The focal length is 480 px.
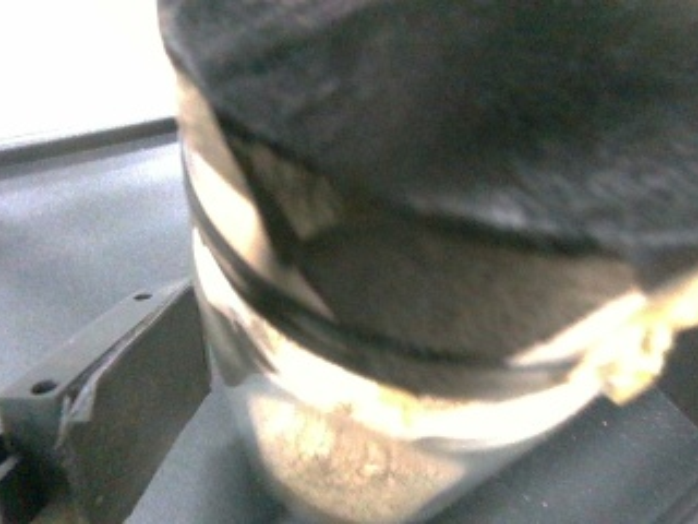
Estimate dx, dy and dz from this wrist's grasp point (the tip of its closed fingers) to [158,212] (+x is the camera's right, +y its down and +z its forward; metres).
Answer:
(-0.081, -0.024, 0.048)

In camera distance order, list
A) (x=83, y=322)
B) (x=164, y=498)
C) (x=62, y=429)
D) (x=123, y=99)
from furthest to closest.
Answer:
1. (x=123, y=99)
2. (x=83, y=322)
3. (x=164, y=498)
4. (x=62, y=429)

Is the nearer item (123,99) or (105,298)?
(105,298)

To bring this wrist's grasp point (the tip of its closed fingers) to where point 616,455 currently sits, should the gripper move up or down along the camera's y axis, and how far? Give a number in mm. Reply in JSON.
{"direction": "down", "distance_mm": 46}

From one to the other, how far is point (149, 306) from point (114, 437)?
2.1cm

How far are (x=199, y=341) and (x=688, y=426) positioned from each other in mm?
138

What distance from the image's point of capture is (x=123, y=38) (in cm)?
22.8

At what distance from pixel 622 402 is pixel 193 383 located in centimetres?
12.0

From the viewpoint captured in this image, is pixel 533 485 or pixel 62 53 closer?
pixel 533 485

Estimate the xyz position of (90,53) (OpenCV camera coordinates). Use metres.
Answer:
(-0.114, -0.092, 0.217)

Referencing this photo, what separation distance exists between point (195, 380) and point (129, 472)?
0.022 m

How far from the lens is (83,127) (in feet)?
0.569

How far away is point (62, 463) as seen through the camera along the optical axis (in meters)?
0.058

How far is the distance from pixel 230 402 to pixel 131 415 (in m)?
0.043

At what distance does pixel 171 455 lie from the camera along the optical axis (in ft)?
0.381

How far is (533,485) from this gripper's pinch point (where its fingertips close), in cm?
5.9

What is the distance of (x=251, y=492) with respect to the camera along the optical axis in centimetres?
11.1

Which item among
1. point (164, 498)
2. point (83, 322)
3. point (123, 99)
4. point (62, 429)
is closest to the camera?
point (62, 429)

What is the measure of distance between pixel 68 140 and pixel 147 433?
13.5cm

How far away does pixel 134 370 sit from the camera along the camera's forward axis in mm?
70

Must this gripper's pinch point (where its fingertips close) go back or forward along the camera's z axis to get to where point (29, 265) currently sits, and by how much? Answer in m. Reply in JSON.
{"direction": "forward", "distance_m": 0.033}

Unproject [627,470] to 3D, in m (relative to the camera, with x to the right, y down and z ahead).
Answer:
(0.076, 0.057, 0.123)

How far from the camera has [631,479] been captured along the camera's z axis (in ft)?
0.399

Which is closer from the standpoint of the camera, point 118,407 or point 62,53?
point 118,407

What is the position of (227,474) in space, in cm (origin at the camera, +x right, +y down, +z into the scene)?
(-2.8, 5.1, 11.5)

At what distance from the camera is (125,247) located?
0.152m

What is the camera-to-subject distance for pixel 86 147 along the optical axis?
0.173 meters
